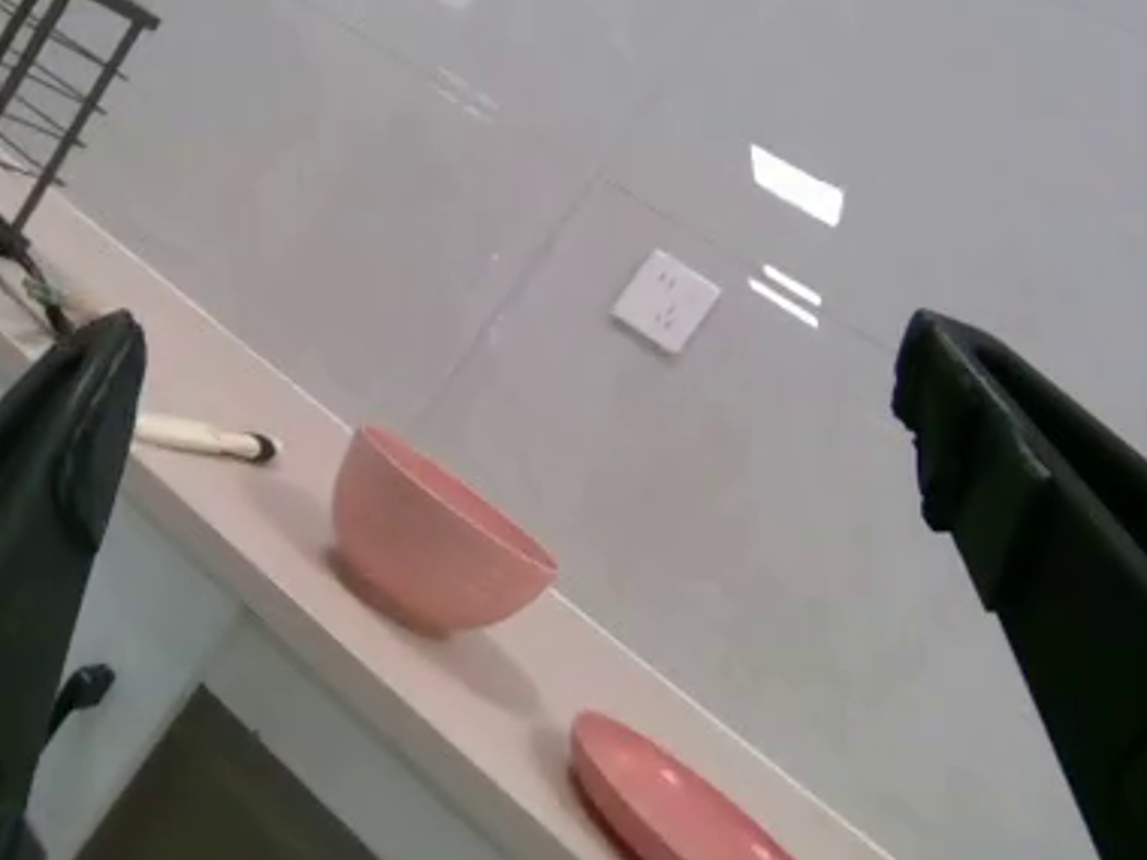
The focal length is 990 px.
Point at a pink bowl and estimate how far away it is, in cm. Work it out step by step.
Location: (439, 559)
Edges: (336, 486), (511, 611)
Apparent size = √((511 − 336)² + (611 − 486)²) = 215 px
Physical size ≈ 11.7 cm
Depth = focal length × physical size ÷ apparent size = 990 × 11.7 ÷ 215 = 53.9 cm
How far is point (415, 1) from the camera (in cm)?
119.6
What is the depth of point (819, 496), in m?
0.948
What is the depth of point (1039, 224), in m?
0.926
